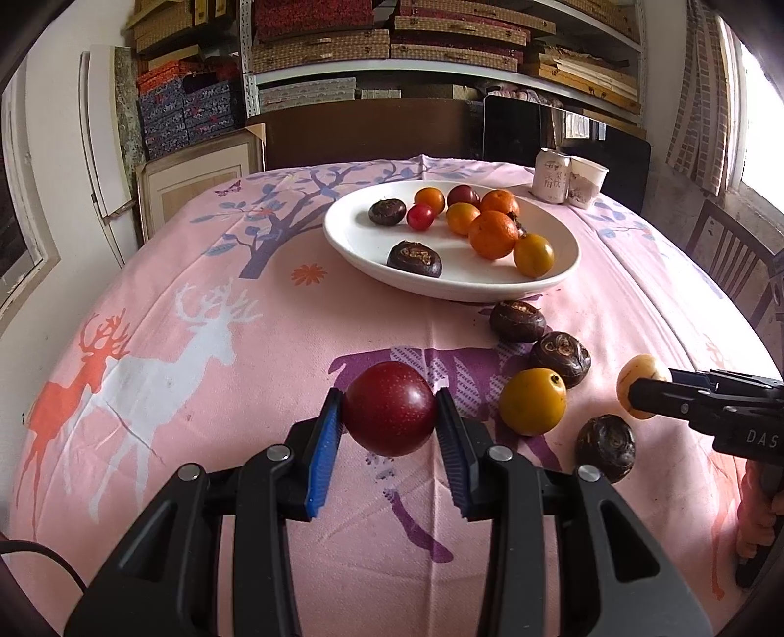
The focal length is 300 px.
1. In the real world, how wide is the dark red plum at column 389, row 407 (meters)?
I'd estimate 0.035 meters.
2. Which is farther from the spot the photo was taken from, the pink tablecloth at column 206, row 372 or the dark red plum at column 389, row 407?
It would be the pink tablecloth.
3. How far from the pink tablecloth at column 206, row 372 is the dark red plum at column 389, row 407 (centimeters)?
The distance is about 14.8 centimeters.
